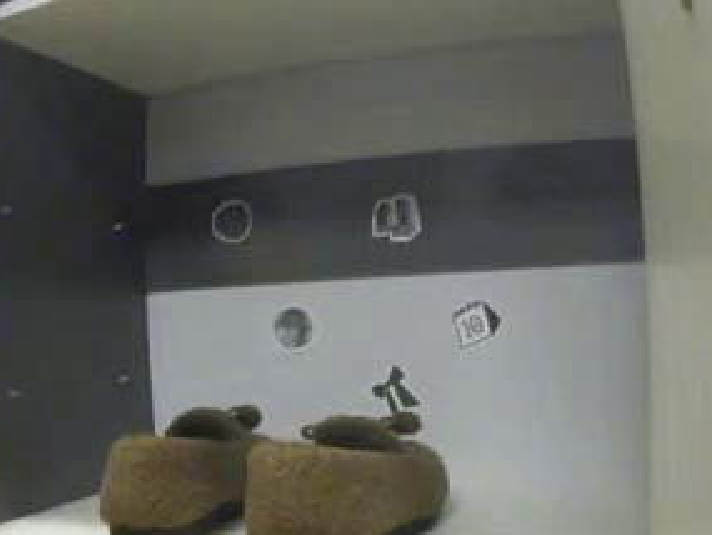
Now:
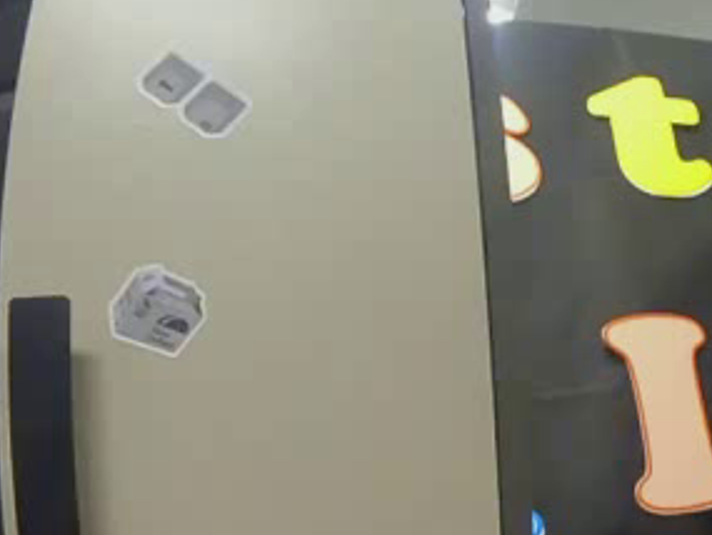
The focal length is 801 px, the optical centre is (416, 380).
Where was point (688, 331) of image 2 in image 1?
out of view
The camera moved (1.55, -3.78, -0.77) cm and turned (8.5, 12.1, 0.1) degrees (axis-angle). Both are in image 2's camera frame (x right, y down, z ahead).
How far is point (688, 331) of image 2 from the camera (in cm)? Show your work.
Match in image 1: out of view, so can't triangulate
Depth ≈ 120.1 cm
